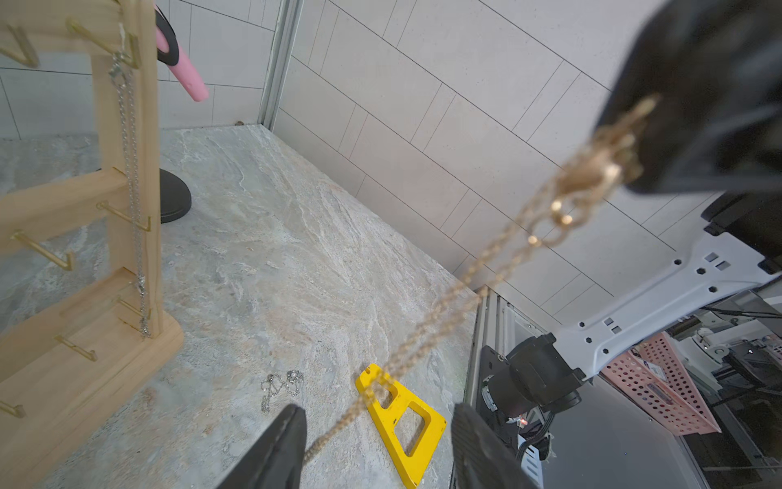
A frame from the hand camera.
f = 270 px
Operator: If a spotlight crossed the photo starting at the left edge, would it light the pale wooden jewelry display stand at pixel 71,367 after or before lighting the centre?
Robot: Before.
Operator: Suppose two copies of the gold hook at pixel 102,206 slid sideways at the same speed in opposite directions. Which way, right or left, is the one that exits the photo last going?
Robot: Right.
